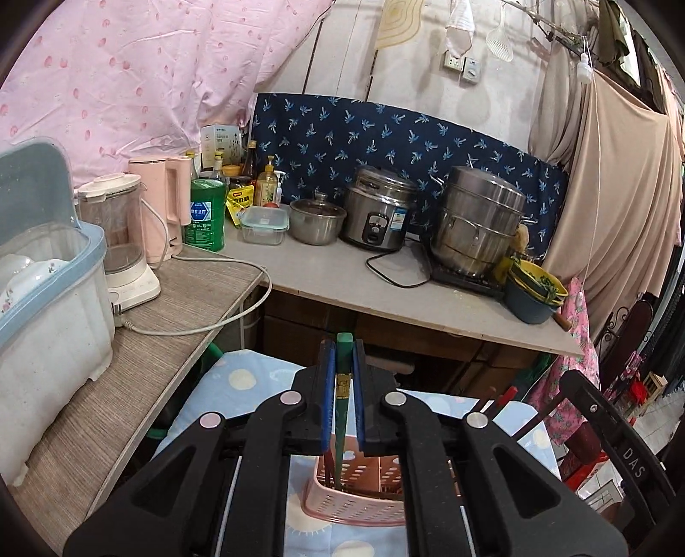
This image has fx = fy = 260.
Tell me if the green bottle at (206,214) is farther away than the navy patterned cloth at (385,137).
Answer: nope
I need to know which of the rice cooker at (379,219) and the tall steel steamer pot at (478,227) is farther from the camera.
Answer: Farther: the rice cooker
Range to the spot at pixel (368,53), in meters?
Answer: It's about 0.85 m away.
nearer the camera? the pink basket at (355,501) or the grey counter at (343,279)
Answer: Should be the pink basket.
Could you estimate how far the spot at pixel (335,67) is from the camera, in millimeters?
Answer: Somewhere near 895 mm.
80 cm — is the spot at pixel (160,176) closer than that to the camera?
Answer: yep
